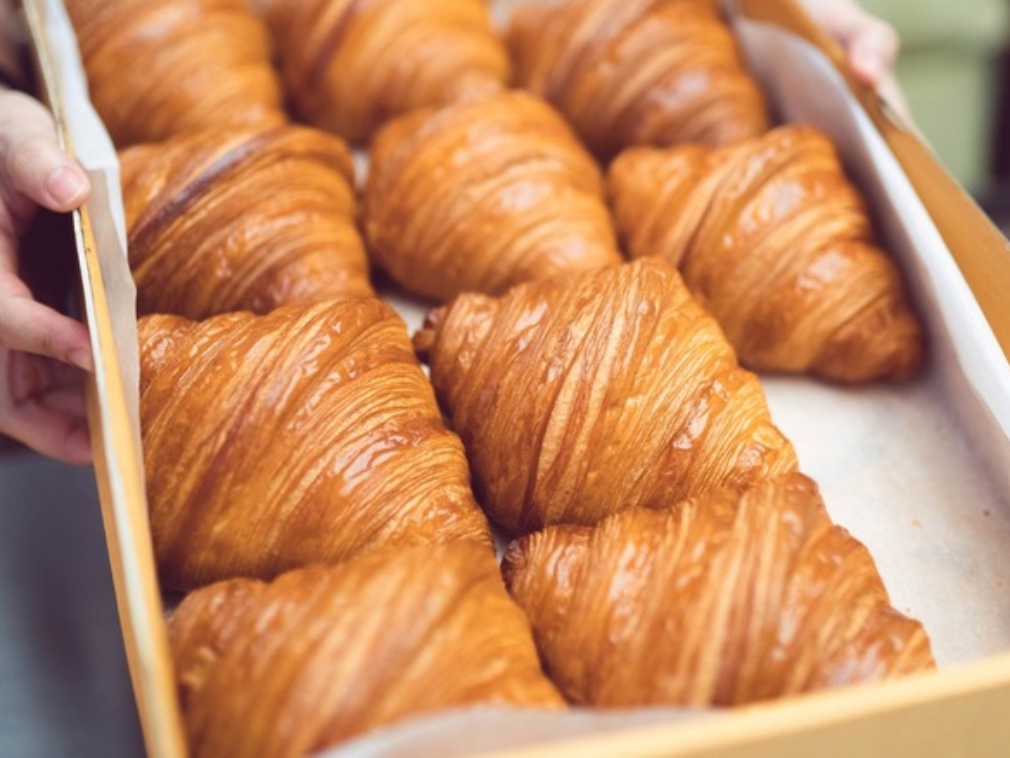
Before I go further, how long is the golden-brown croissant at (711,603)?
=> About 14.2 cm
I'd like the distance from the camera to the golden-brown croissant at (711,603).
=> About 56.2 cm
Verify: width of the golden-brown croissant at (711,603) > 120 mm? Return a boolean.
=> False
